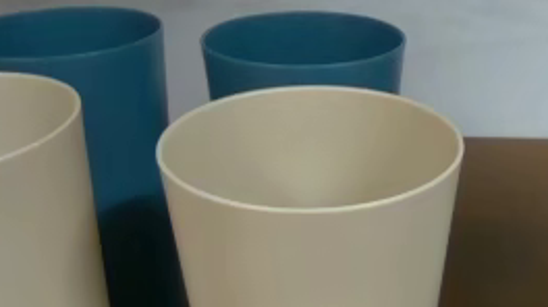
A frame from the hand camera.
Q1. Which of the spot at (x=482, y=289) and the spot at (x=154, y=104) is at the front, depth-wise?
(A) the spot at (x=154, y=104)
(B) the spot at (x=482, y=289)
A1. A

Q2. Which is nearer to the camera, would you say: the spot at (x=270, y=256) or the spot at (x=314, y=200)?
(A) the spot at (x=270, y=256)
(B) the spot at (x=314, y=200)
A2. A

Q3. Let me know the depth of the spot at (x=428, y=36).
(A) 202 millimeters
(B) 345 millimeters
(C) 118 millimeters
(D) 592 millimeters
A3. D

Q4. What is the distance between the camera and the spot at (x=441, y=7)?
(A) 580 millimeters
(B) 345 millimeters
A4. A

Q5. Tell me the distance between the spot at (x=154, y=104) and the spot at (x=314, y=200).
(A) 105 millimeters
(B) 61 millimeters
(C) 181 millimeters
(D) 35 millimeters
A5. A

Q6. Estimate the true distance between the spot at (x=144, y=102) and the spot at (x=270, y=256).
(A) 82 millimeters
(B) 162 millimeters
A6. B

